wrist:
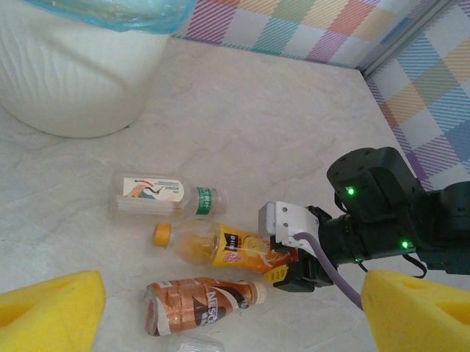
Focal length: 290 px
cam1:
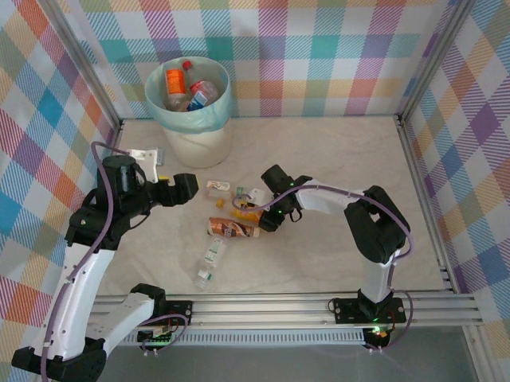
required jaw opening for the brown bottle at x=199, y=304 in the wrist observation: 5 centimeters
